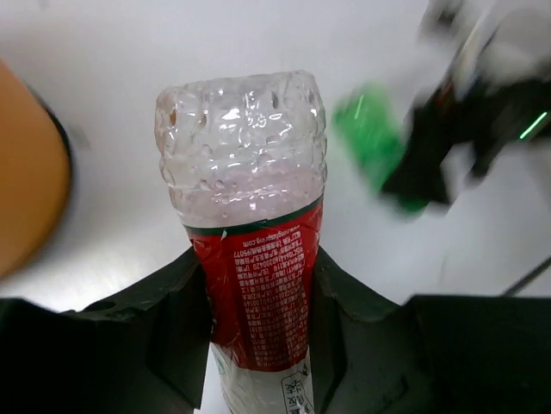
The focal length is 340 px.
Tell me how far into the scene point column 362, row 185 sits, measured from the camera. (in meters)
0.440 m
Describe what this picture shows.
A gripper's two black fingers are on either side of an upside-down plastic bottle with a red label, above a pale surface with a blurry green item and an orange object in the background.
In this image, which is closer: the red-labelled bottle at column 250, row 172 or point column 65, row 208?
The red-labelled bottle at column 250, row 172
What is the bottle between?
The bottle is between the two black fingers of the gripper.
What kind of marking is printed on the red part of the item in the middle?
It has lines of small white text printed on it.
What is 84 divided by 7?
84 divided by 7 is 12.
